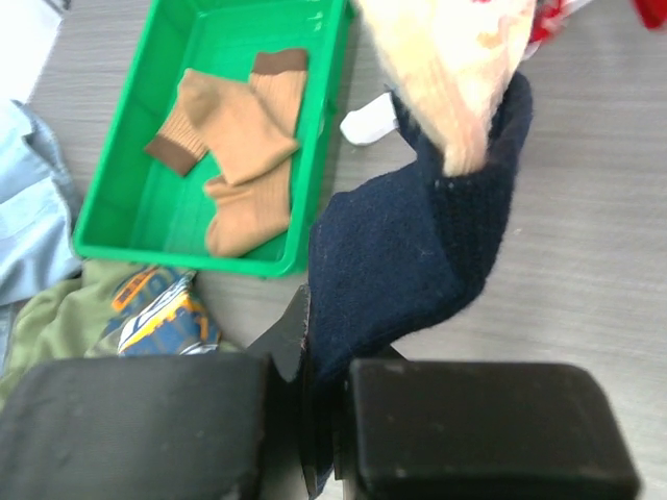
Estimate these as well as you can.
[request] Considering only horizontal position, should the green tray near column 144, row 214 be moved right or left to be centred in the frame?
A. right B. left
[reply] A
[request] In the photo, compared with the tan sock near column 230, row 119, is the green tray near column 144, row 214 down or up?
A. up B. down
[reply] B
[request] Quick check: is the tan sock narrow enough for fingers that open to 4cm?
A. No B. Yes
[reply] A
